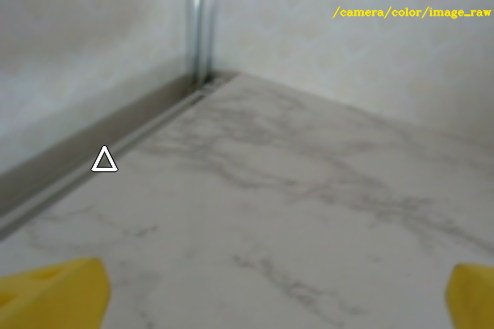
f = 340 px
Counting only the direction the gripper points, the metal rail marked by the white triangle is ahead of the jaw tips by 218 millimetres.
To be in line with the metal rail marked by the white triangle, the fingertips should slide 170 millimetres to the left.
